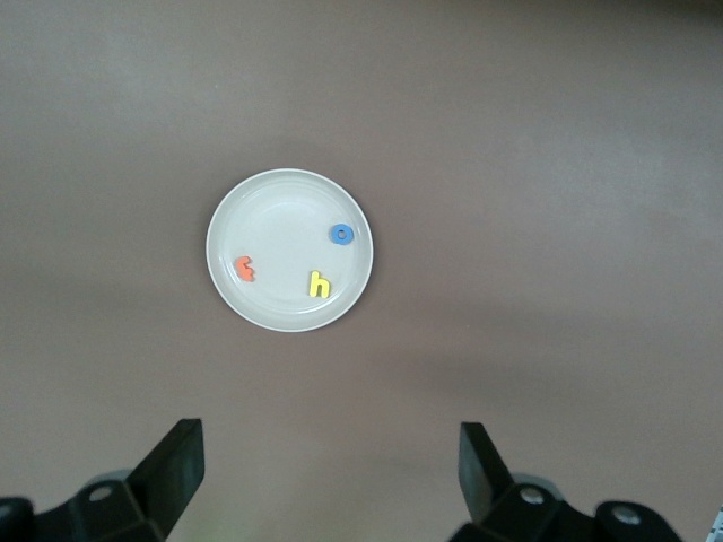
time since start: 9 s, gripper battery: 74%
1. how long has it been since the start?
it's been 9 s since the start.
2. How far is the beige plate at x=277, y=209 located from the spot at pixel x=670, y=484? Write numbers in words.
sixty-nine centimetres
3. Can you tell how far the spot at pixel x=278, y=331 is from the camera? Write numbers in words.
fifty-seven centimetres
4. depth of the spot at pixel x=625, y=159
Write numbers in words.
fifty-four centimetres
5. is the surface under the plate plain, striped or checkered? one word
plain
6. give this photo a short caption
colorful letters on a white plate
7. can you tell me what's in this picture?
a round white plate holding three small colorful letters sits on a plain grayish-brown surface, with two black gripper fingers at the bottom edge.
